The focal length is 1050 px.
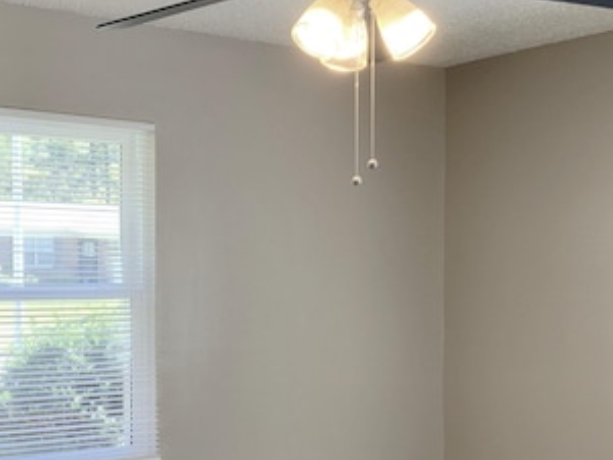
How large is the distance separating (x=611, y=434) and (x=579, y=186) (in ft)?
3.24

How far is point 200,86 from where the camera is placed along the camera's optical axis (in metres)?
4.11

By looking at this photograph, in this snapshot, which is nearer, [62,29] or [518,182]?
[62,29]

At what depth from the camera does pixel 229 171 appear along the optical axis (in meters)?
4.17

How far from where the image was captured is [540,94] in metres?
4.43

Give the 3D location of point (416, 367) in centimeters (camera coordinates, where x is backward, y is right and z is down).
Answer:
(-472, 50, 62)

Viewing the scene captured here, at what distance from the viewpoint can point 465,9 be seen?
3774 mm

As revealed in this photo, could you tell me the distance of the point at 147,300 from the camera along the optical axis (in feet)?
12.9

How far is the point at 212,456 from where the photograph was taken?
407 centimetres

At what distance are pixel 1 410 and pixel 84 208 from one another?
78 centimetres

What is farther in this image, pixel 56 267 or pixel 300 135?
pixel 300 135

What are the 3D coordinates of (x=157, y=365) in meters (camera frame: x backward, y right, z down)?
(-3.94, -0.57, 0.51)

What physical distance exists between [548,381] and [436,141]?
3.99 ft

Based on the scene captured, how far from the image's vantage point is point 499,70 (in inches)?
182

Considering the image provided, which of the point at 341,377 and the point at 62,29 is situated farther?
the point at 341,377

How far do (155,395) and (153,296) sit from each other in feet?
1.25

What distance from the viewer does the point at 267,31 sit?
161 inches

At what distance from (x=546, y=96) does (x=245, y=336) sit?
1586 millimetres

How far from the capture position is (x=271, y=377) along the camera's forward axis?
4.26 m

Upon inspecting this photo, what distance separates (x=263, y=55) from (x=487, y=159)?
1.10 meters

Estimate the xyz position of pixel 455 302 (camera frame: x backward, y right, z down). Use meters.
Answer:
(-4.77, 0.67, 0.33)
